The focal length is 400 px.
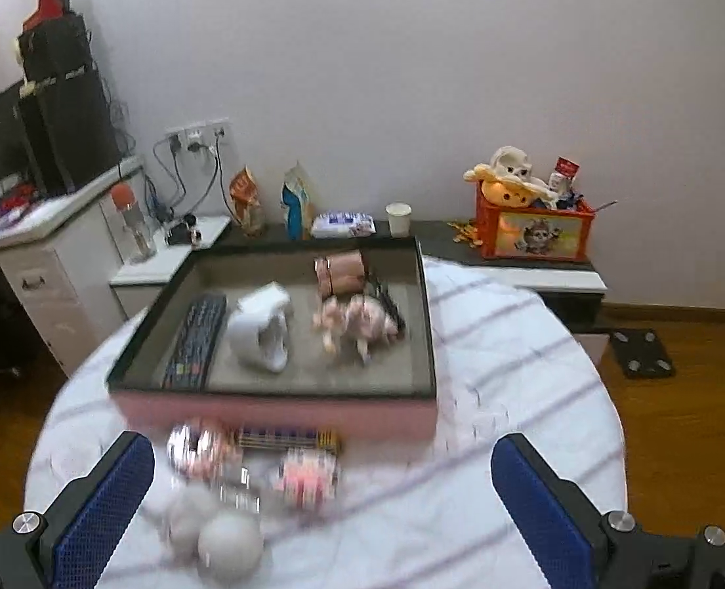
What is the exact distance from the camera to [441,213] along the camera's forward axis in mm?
1314

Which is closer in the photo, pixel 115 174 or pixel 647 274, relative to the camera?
pixel 115 174

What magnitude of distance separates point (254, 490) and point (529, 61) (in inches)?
49.65

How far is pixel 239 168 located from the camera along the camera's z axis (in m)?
1.275

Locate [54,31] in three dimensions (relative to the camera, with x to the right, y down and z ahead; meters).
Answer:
(-0.883, -0.829, 0.753)

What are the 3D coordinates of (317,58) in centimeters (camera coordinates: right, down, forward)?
(-11.5, -70.6, 105.7)

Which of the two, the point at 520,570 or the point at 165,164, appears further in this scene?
the point at 165,164

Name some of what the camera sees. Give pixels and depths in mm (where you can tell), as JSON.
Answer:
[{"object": "tray", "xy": [275, 414], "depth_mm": 297}, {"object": "remote", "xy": [197, 340], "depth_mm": 394}, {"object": "doll", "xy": [359, 321], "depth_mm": 370}, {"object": "white charger block", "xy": [266, 298]}, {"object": "cylinder", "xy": [342, 273], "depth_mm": 441}]

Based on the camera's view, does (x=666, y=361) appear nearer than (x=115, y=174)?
No

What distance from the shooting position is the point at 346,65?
106.6 centimetres

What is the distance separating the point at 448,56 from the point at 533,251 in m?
0.616

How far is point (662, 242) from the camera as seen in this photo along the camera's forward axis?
1.252 m

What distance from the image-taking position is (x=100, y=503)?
68mm

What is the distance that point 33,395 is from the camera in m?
1.279

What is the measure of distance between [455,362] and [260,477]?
8.05 inches

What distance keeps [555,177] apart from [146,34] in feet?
4.548

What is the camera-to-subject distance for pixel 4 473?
3.130 feet

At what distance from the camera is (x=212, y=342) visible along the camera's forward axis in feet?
1.309
